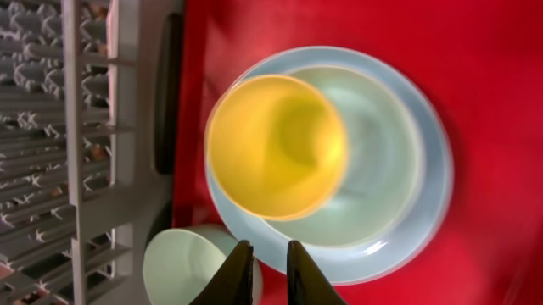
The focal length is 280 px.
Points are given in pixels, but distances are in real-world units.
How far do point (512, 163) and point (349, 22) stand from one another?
146 mm

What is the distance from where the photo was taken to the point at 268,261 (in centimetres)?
24.6

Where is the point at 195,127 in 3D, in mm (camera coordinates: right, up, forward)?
(-70, 23, 261)

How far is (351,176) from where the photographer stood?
0.216m

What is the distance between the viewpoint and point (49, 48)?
0.812 feet

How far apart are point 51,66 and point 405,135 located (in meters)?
0.358

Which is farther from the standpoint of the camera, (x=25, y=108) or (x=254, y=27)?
(x=25, y=108)

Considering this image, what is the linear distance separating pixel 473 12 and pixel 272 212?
7.06 inches

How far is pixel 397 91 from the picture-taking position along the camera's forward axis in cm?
19.0

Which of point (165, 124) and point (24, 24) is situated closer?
point (165, 124)

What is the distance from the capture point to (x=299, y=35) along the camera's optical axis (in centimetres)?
21.5

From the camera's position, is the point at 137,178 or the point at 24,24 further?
the point at 24,24

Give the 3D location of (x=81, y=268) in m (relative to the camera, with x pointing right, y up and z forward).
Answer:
(-0.142, -0.089, 0.207)

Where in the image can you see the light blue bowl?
(383, 152)

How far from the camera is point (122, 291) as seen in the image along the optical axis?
255 millimetres

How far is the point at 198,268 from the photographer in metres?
0.282

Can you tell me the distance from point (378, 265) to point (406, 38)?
6.69 inches

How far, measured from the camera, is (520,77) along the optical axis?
17.1cm
